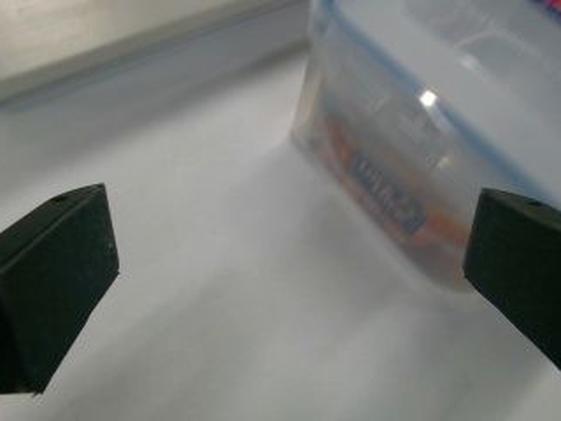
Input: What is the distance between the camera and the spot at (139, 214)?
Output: 15.0 centimeters
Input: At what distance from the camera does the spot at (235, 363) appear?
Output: 12.9 centimeters
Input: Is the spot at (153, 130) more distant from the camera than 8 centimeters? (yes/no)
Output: Yes
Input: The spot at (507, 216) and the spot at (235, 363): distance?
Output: 9.4 centimeters
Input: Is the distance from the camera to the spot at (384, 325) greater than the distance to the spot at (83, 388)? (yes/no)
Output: Yes
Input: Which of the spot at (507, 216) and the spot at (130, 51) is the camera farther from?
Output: The spot at (130, 51)
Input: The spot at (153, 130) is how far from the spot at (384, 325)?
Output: 12.9 centimeters
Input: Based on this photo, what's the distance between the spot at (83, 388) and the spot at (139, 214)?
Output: 6.4 centimeters
